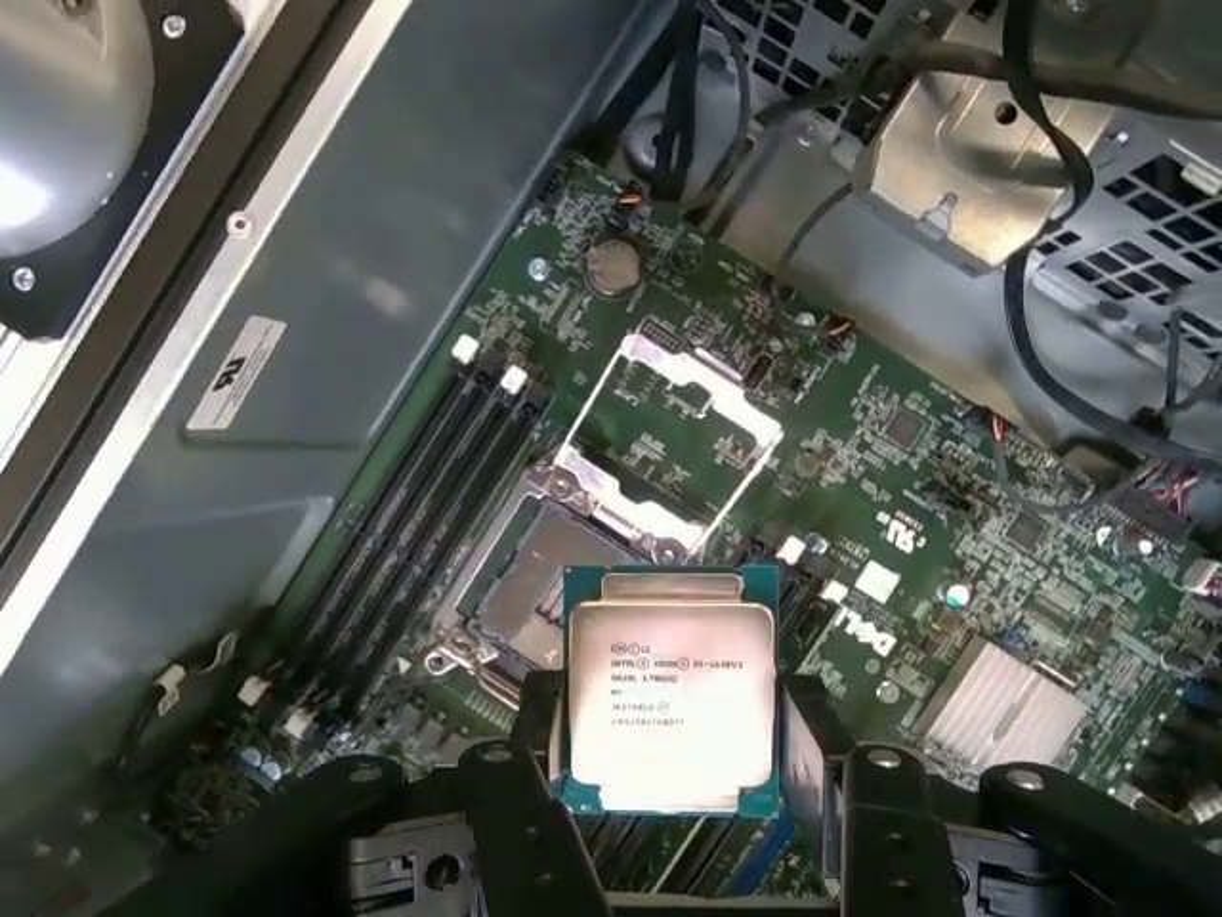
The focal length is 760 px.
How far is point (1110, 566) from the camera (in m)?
0.277
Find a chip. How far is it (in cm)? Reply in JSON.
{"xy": [905, 428], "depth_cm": 27.7}
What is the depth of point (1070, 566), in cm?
27.7
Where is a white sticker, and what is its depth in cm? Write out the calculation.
Position in the image: (239, 371)
Edge pixels: (206, 428), (269, 319)
Span in the image = sqrt((269 - 206)^2 + (428 - 319)^2) = 126 px
Real span ≈ 3.0 cm
Distance from the camera = focal length * real span / span in the image = 760 * 3.0 / 126 = 18.1 cm
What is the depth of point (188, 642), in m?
0.246
